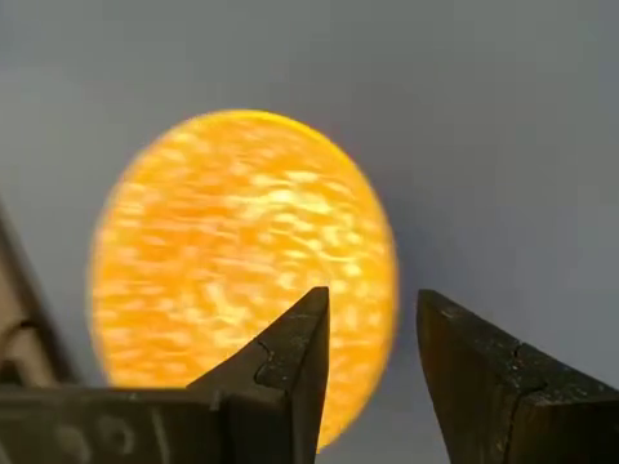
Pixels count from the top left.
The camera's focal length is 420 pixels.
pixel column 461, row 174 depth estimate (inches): 6.6
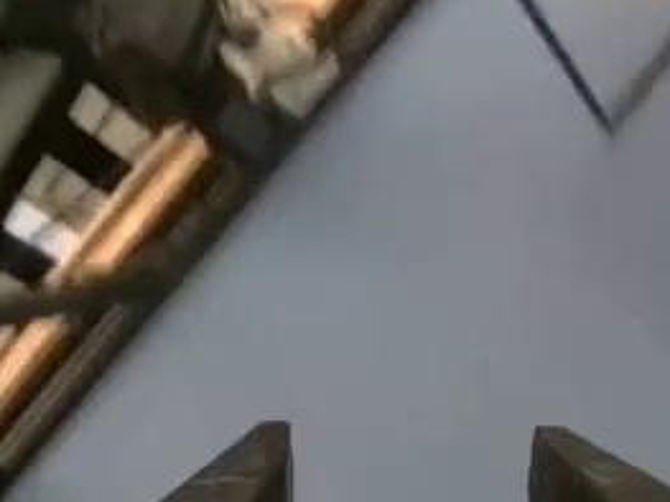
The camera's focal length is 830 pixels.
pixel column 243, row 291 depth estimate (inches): 23.4
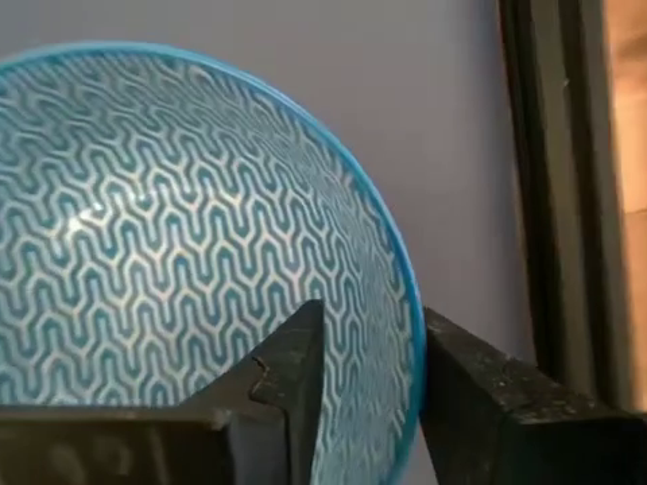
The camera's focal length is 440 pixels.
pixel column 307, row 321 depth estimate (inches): 3.6
